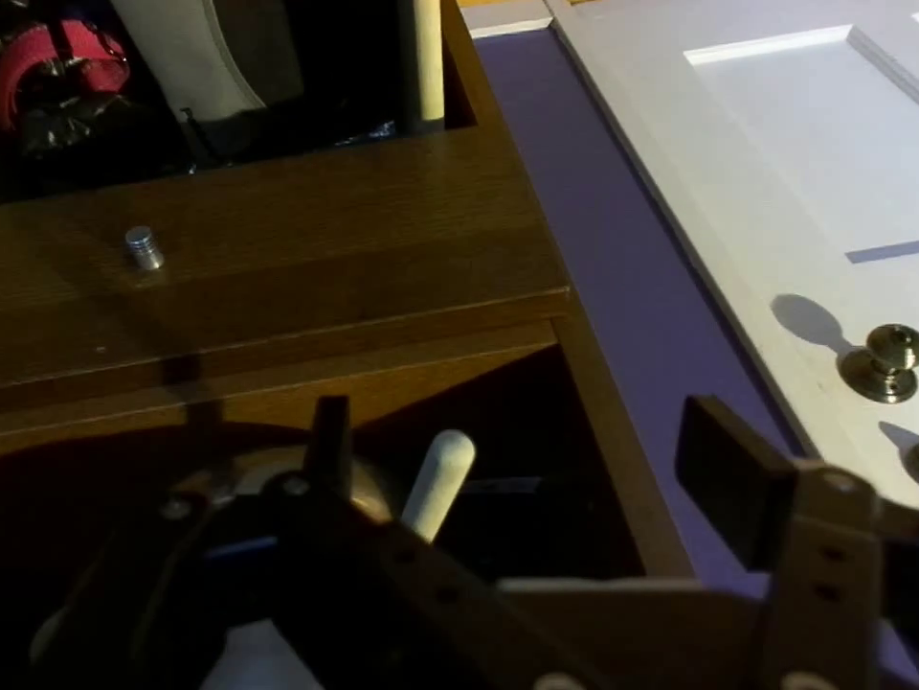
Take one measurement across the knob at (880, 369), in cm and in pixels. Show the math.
Physical size ≈ 7.9 cm
Edge pixels: (871, 398), (895, 323)
Size in pixels = √((895 − 871)² + (398 − 323)²) = 79 px
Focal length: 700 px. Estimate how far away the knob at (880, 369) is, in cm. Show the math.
Depth = focal length × physical size / size in pixels = 700 × 7.9 / 79 = 70.0 cm
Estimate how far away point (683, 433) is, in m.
0.163
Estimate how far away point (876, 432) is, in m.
0.694
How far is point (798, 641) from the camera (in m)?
0.074
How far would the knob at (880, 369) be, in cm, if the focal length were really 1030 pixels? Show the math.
Depth = focal length × physical size / size in pixels = 1030 × 7.9 / 79 = 103.0 cm
